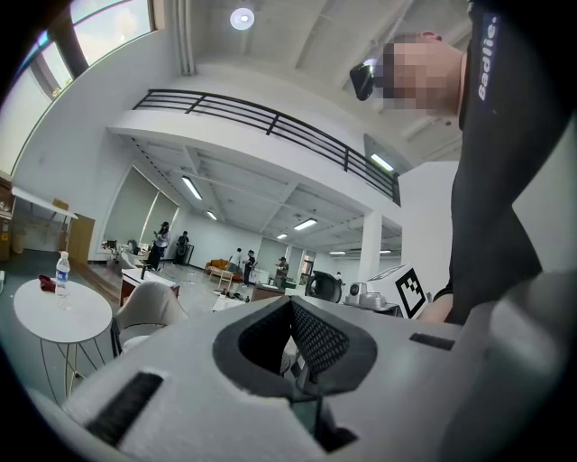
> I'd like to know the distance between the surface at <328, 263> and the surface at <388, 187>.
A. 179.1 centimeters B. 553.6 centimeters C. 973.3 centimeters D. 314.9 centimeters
D. 314.9 centimeters
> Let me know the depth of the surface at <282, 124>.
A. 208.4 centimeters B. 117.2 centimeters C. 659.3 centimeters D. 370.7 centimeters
A. 208.4 centimeters
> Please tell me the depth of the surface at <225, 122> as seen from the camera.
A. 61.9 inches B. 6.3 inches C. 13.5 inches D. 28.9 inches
A. 61.9 inches
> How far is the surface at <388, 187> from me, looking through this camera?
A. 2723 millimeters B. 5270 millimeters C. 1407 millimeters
A. 2723 millimeters
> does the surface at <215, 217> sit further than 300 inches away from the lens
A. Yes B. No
B. No
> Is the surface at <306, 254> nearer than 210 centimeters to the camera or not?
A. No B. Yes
A. No
